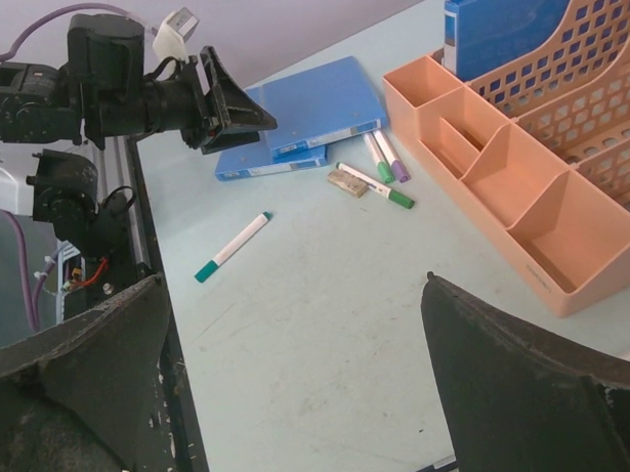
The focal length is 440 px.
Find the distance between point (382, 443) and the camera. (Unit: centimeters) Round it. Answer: Its depth is about 38 centimeters.
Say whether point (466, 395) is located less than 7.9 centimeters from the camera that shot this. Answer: nope
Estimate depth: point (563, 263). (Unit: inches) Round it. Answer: About 17 inches.
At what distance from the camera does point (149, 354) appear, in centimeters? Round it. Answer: Its depth is about 13 centimeters.
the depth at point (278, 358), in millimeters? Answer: Somewhere near 452 millimeters.
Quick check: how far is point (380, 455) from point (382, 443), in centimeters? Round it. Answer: About 1 centimeter, straight-line.
